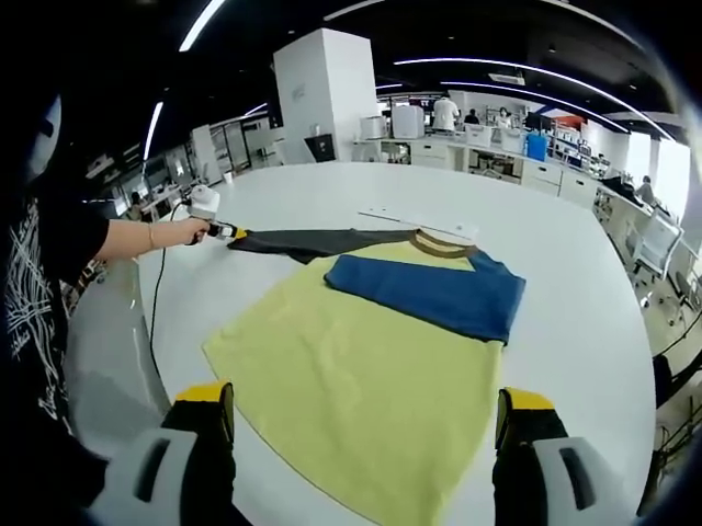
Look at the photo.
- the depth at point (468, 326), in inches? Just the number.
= 10
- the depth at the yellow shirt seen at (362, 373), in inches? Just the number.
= 9
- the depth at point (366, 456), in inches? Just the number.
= 7
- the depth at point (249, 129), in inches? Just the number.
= 179
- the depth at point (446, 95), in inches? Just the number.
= 173
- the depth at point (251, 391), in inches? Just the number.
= 9
